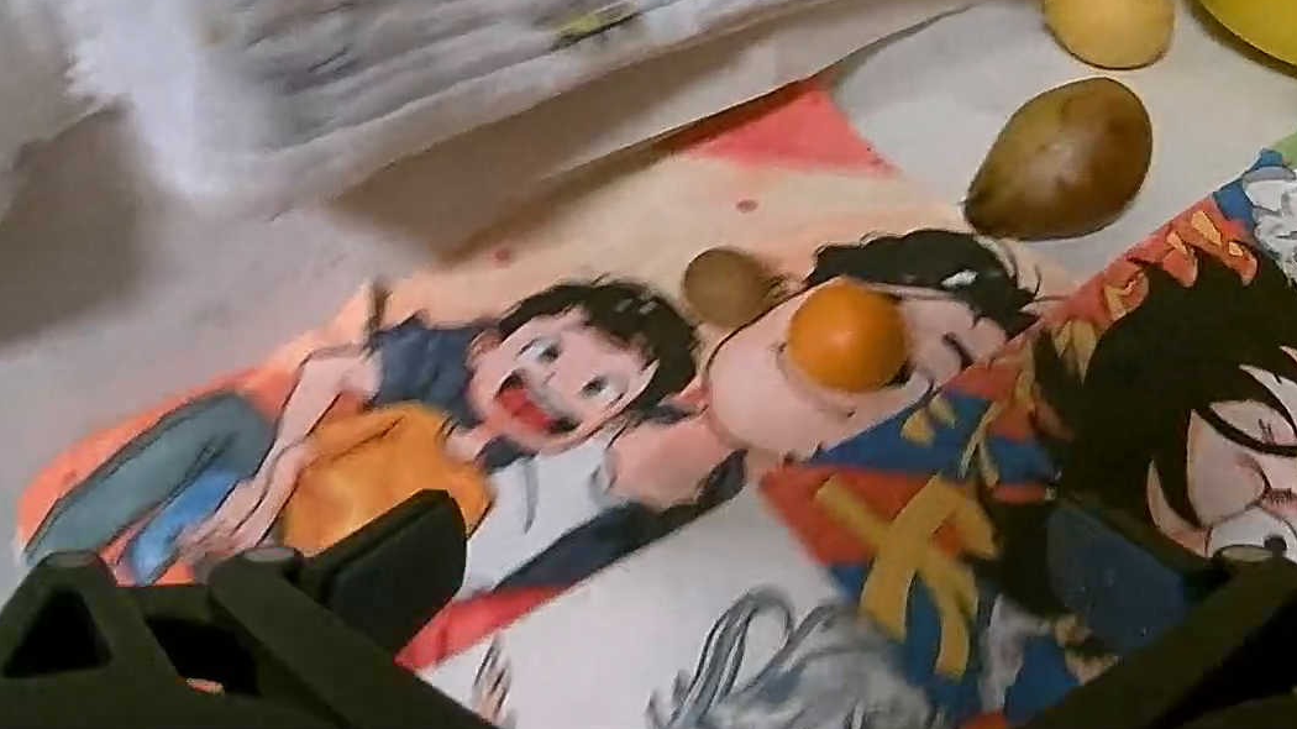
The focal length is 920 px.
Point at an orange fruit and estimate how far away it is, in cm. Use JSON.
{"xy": [846, 336], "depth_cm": 26.5}
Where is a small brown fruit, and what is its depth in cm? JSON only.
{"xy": [725, 287], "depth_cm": 29.9}
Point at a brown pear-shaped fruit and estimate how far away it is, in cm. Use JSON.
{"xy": [1059, 160], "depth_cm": 29.6}
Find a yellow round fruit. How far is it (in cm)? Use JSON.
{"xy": [1106, 9], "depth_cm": 38.7}
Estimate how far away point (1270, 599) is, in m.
0.082
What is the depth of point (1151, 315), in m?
0.280
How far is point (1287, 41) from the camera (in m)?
0.367
